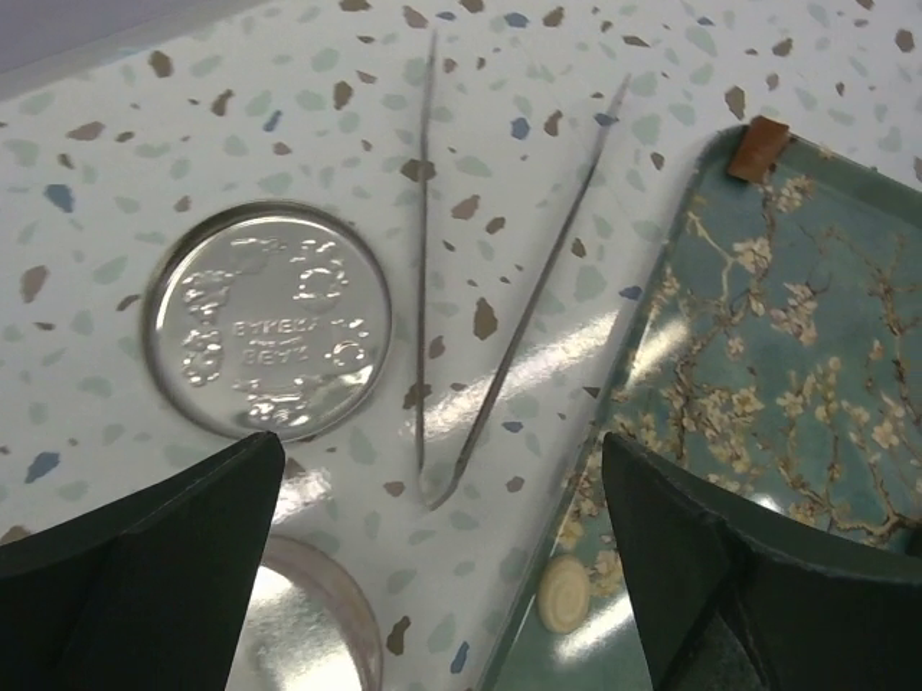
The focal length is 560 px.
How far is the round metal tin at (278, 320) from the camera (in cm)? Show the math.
Physical span ≈ 13.8 cm
Edge pixels: (144, 312), (391, 327)
Span in pixels = √((391 − 144)² + (327 − 312)²) = 247 px
Distance = focal length × physical span ÷ span in pixels = 560 × 13.8 ÷ 247 = 31.3 cm
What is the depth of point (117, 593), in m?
0.08
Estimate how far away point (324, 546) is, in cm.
29.4
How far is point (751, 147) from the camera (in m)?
0.33
